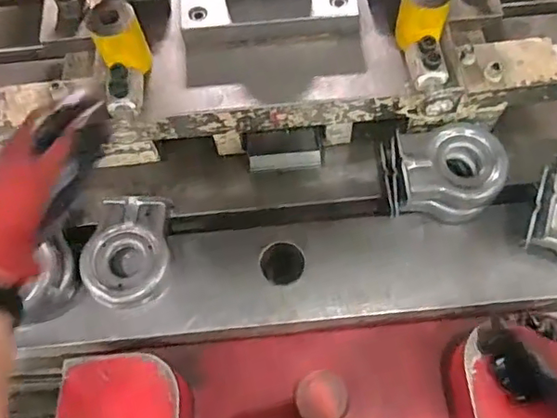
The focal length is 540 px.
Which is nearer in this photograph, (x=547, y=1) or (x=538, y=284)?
(x=538, y=284)

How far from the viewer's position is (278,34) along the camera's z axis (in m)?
0.63

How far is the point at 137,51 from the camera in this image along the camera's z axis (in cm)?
57.8

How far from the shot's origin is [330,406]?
1.884ft

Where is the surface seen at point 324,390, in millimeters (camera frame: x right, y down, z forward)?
(52, 198, 582)

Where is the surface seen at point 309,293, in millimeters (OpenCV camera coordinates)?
(38, 99, 627)

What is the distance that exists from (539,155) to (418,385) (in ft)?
1.08

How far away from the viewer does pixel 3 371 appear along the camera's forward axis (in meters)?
0.37

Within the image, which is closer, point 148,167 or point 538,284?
point 538,284

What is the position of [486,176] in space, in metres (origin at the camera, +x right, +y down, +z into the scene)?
(0.231, -0.036, 0.584)

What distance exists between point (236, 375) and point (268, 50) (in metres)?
0.38

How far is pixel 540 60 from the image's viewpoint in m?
0.60

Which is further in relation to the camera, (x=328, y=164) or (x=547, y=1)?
(x=547, y=1)

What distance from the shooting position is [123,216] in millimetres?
632

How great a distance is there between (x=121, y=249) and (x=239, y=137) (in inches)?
7.49

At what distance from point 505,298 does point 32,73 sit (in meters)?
0.69

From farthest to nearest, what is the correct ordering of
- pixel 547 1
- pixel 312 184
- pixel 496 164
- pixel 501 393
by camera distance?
pixel 547 1
pixel 312 184
pixel 496 164
pixel 501 393

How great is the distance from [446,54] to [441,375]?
0.36 meters

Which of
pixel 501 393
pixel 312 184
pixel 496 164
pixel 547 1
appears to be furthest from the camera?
pixel 547 1

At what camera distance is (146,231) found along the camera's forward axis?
615mm

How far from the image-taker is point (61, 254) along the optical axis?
1.998ft

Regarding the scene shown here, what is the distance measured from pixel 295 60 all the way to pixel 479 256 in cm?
31.6

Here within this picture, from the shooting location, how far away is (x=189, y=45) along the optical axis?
2.155 ft
